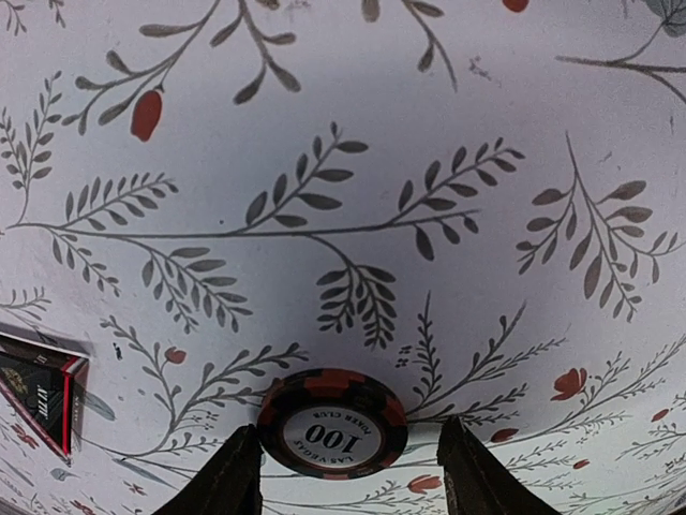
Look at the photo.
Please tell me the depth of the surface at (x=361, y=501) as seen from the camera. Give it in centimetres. around 10.8 cm
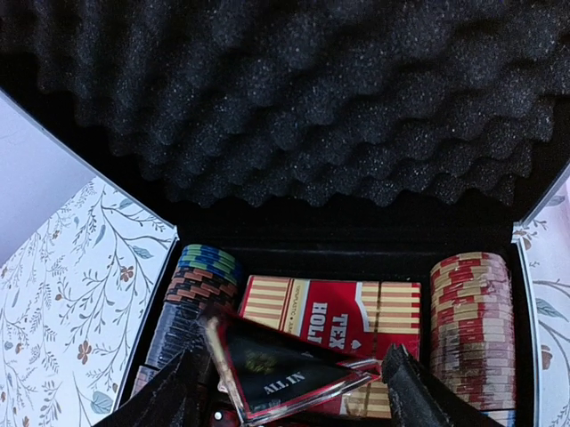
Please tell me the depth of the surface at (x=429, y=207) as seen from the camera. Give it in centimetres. around 13.5 cm
